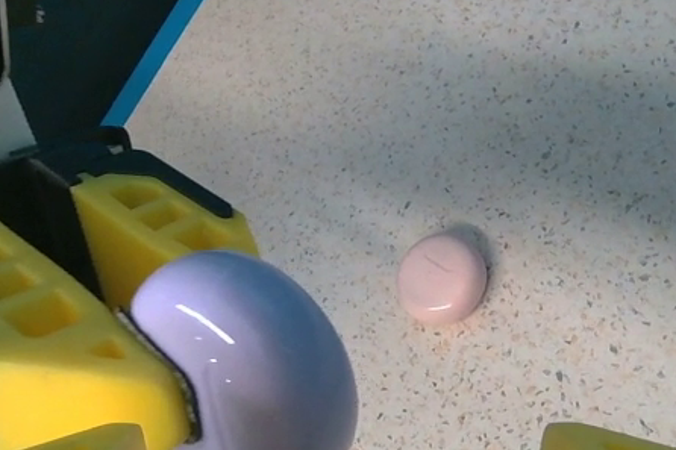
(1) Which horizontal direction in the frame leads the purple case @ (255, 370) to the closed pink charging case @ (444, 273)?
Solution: Right
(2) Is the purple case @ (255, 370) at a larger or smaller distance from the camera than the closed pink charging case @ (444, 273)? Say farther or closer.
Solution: Closer
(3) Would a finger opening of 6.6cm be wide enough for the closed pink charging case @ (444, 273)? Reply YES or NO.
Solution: YES
